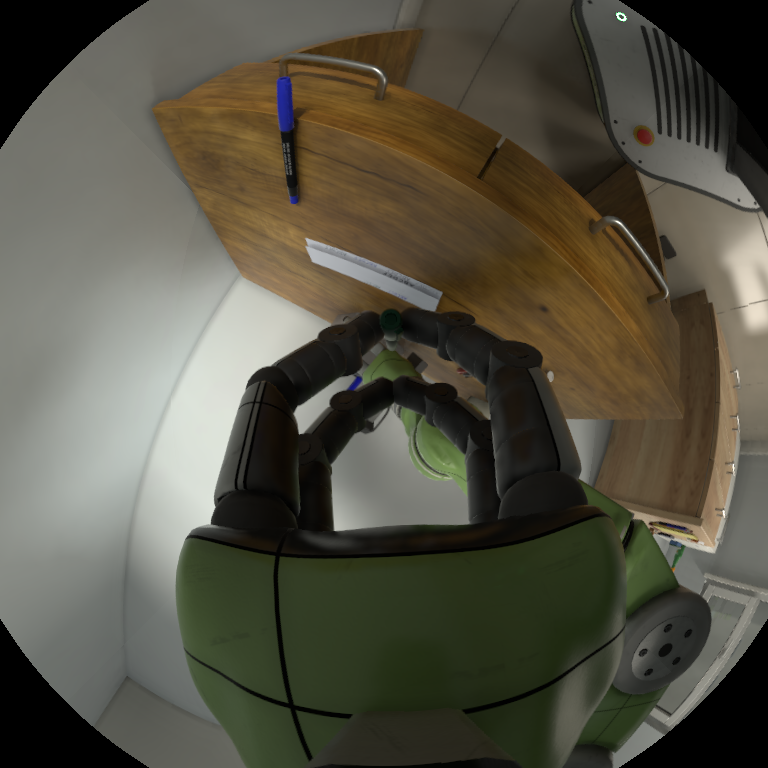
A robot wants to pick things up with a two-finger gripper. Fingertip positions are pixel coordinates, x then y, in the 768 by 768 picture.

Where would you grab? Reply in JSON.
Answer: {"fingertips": [[277, 144], [306, 152]]}

